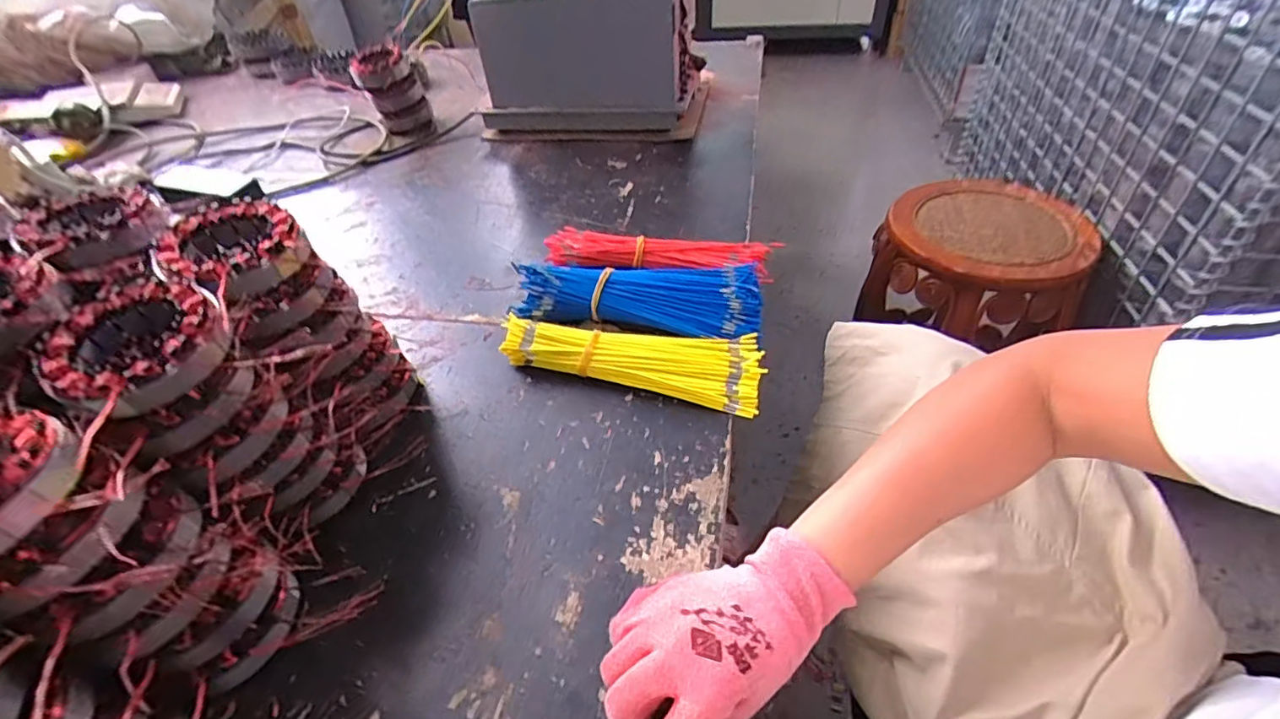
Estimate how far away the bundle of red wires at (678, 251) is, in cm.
63.6
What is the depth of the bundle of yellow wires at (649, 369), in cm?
52.5
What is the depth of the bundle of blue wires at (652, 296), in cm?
56.9
